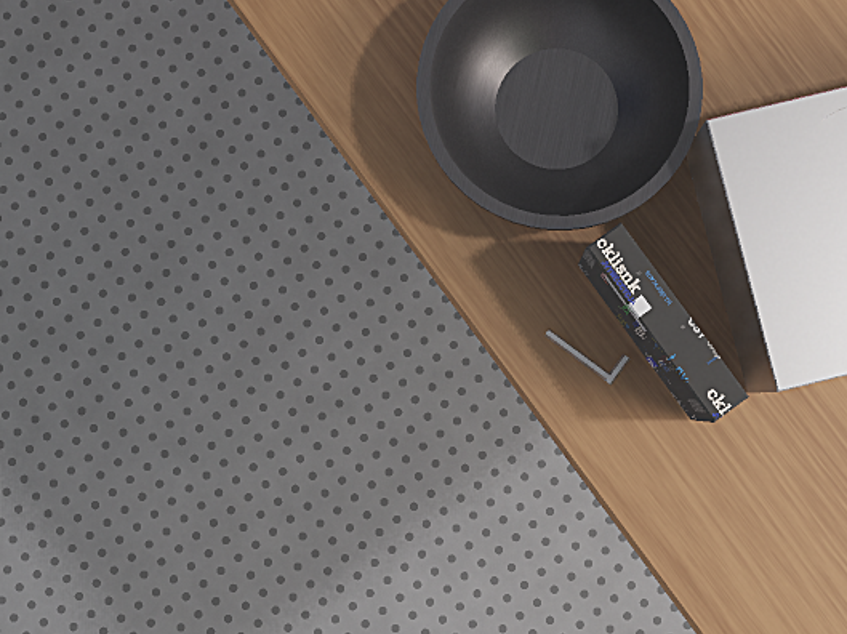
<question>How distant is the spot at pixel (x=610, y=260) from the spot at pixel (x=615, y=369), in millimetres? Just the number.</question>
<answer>67</answer>
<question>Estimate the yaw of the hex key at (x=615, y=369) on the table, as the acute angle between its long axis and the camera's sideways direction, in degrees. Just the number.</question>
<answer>37</answer>
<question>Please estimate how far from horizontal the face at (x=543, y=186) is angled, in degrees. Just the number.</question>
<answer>36</answer>
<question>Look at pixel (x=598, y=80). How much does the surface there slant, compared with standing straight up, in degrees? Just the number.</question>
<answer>90</answer>
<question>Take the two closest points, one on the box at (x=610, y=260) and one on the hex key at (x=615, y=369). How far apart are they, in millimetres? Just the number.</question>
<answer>5</answer>
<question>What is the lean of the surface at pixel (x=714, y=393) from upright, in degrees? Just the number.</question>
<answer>90</answer>
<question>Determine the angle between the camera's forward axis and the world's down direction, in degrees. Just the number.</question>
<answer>5</answer>
